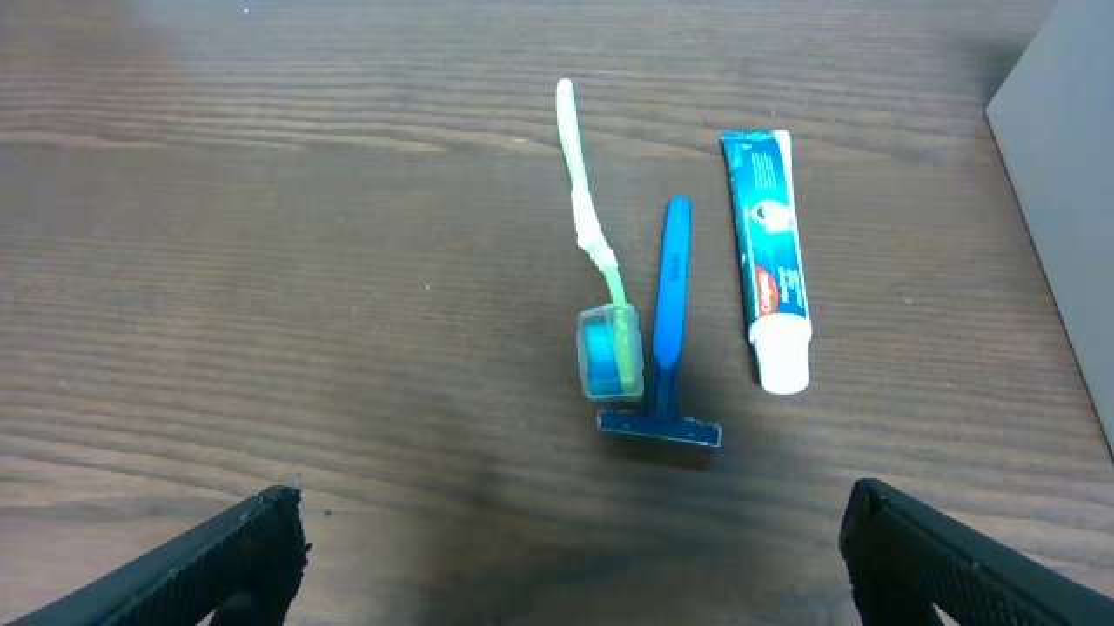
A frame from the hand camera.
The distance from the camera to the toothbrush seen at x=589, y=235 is 25.1 cm.
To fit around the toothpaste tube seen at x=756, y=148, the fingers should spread 2.1 cm.
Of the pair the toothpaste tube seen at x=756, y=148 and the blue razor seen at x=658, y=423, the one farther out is the toothpaste tube.
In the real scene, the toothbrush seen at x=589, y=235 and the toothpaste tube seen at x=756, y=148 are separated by 8.7 cm, point to point.
